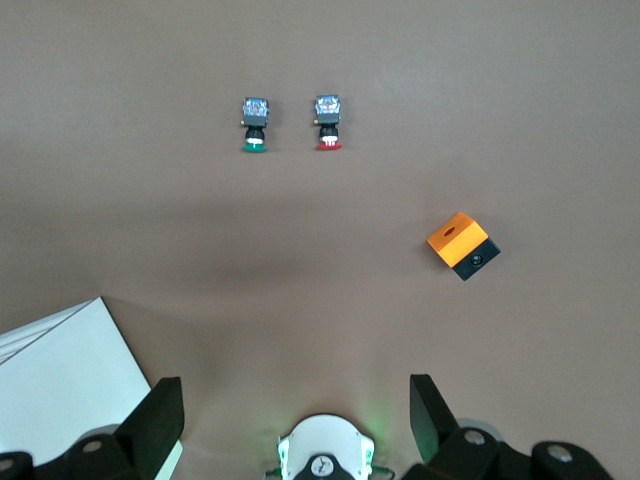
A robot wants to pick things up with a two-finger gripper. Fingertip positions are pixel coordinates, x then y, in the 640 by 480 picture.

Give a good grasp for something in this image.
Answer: [[311, 124], [346, 123]]

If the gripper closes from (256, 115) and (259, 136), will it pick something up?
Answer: No

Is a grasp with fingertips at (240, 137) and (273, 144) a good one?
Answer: Yes

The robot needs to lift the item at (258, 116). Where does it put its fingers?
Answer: [[240, 124], [275, 127]]

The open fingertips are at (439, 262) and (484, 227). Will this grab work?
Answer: Yes

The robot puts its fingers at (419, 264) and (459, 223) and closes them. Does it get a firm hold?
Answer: No

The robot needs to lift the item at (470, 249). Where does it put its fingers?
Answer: [[440, 265], [486, 227]]

